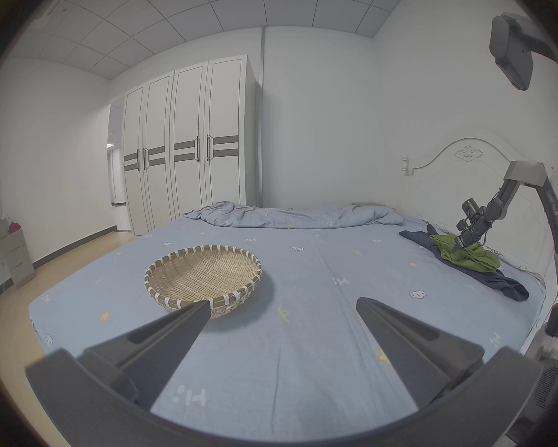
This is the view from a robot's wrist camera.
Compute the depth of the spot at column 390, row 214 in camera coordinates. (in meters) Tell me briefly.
Looks like 1.01 m.
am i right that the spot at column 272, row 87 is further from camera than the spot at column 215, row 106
Yes
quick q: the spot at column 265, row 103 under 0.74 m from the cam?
No
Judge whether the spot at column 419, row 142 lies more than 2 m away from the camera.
No
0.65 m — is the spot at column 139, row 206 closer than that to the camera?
No
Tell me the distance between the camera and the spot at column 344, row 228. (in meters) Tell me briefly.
Estimated at 0.91 m.
